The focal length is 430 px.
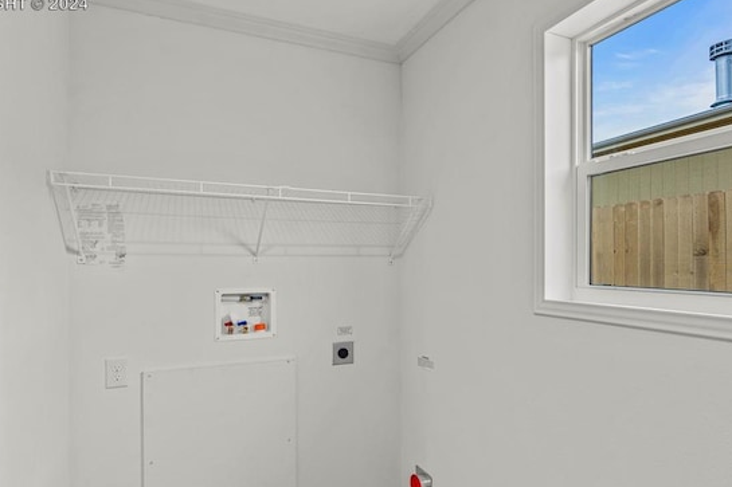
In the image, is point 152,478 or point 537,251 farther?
point 152,478

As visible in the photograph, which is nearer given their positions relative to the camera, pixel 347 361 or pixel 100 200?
pixel 100 200

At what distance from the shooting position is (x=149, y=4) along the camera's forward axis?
177cm

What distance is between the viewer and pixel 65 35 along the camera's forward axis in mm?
1617

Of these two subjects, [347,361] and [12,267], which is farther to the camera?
[347,361]

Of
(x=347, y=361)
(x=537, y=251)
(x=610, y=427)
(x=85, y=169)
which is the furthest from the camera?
(x=347, y=361)

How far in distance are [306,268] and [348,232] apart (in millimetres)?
283

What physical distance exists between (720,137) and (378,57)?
157 centimetres

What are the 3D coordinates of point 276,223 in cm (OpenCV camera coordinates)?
(-42, -9, 199)

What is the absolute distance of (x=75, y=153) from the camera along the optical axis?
167 cm

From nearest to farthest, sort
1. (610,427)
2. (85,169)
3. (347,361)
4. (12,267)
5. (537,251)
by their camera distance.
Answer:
1. (12,267)
2. (610,427)
3. (537,251)
4. (85,169)
5. (347,361)

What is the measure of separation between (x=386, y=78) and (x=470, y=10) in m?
0.62

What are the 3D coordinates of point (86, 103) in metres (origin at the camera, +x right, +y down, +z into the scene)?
(-1.12, -0.56, 1.69)

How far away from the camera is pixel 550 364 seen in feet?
4.52

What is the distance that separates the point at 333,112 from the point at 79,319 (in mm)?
1453

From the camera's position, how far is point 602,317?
1.21 meters

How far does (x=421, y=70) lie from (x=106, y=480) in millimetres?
2273

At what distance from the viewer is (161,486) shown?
176cm

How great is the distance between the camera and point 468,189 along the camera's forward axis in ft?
5.76

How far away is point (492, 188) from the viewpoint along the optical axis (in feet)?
5.35

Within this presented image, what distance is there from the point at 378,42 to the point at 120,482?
2.31m

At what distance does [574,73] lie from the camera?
1453 mm

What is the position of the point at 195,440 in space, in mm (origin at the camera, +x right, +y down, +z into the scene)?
(-741, 857, 1820)
